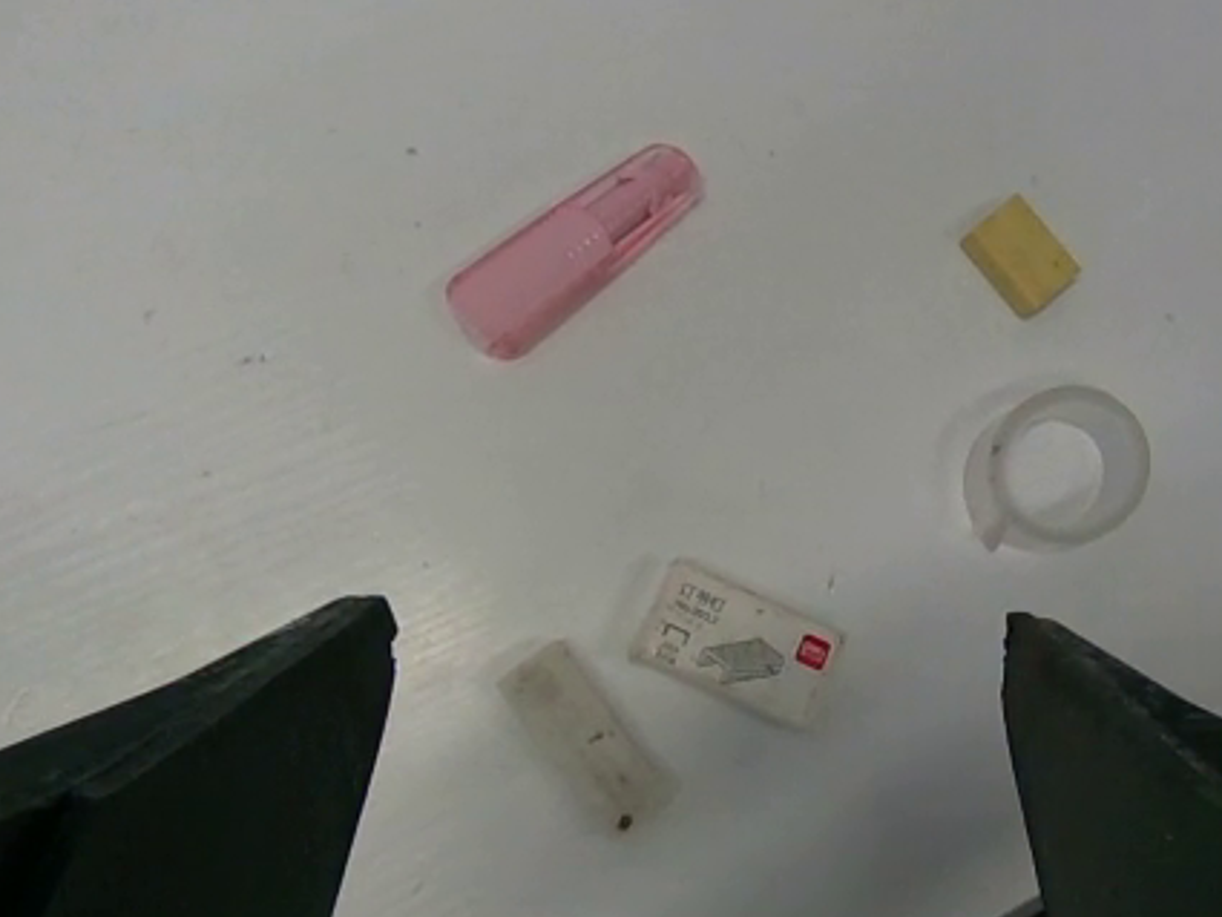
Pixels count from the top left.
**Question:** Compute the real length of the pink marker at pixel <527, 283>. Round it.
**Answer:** 0.09 m.

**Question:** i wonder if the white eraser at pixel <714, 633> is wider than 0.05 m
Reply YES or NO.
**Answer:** NO.

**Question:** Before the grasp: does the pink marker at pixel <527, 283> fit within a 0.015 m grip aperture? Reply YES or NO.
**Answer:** NO.

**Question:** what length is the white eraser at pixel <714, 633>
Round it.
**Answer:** 0.05 m.

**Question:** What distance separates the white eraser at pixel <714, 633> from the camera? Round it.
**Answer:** 0.31 m.

